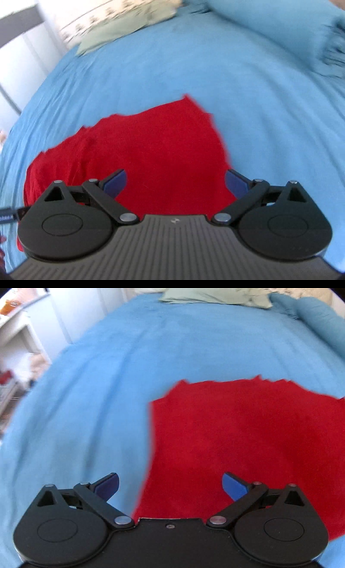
<question>I want to know how far the spot at pixel [165, 316] is from the blue bed seen at [97, 395]. Give it in mm. No need to be exact. Leave out the unit.</question>
<answer>470</answer>
<question>Tell which is farther away: the blue bed seen at [97, 395] or the spot at pixel [236, 403].</question>
<answer>blue bed seen at [97, 395]</answer>
<question>What distance is there between the spot at pixel [240, 390] and the spot at pixel [134, 394] in mm? No need to be exact. Leave out the unit.</question>
<answer>174</answer>
<question>What's the as-the-crow-flies distance from the spot at pixel [200, 411] to the spot at pixel [236, 403] in mm? No need to be exact. Leave out the unit.</question>
<answer>58</answer>
